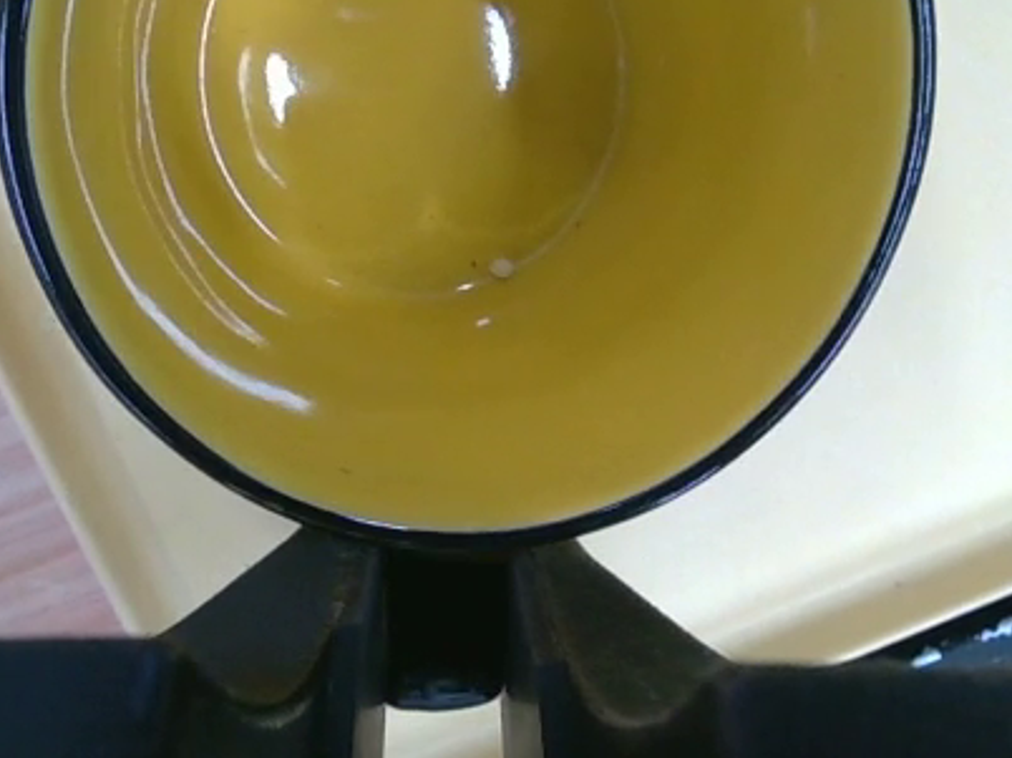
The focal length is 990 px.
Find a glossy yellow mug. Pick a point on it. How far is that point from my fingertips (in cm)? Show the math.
Where the fingertips would meet: pixel (448, 491), depth ≈ 14.9 cm
Glossy yellow mug: pixel (464, 107), depth ≈ 15.0 cm
Forward = object depth − fingertip depth = 15.0 − 14.9 = 0.1 cm
Right of the fingertips ≈ 0.2 cm
Down from the fingertips ≈ -5.8 cm
Total distance = √(forward² + right² + down²) = √(0.1² + 0.2² + (-5.8)²) = 5.8 cm
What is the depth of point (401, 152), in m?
0.150
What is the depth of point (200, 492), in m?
0.187
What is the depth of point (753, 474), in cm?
20.5
